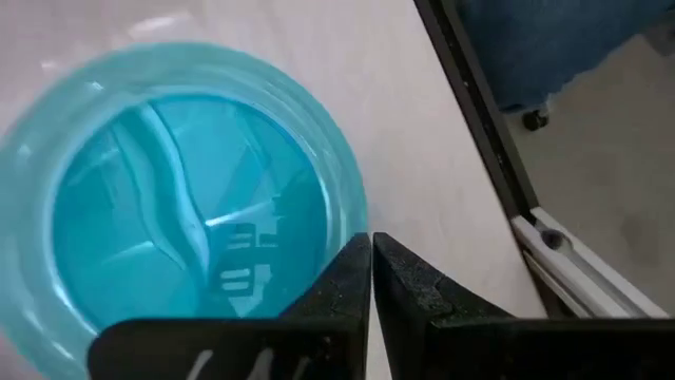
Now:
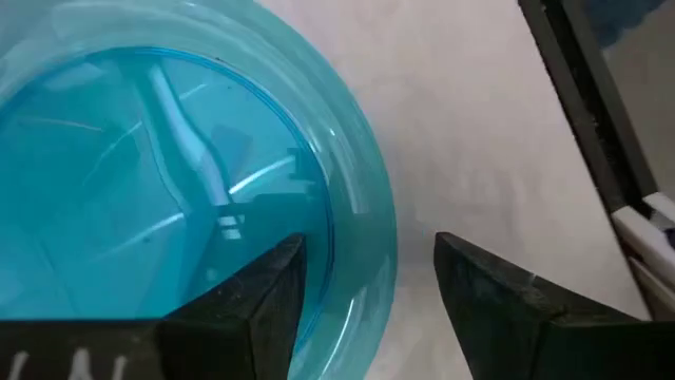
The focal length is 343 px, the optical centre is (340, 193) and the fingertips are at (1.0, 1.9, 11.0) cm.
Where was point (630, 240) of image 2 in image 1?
[522, 239]
